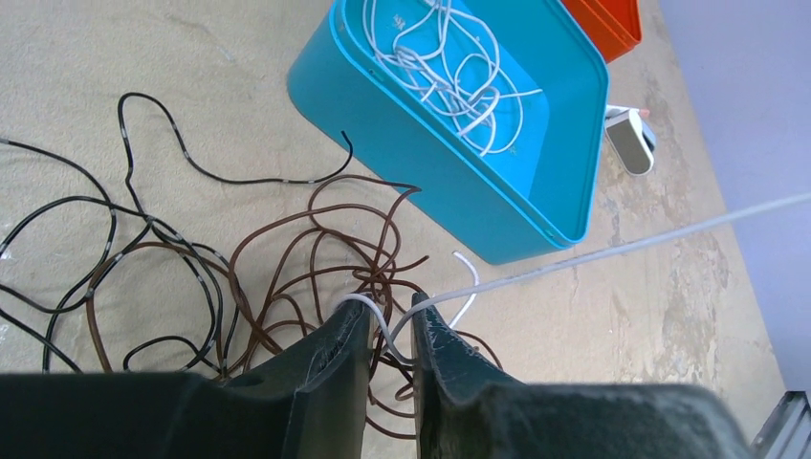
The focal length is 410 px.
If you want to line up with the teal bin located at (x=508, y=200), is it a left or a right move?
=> right
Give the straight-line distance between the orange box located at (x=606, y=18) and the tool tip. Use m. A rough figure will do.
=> 0.34 m
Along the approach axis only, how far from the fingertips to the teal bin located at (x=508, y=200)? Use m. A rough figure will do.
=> 0.08 m
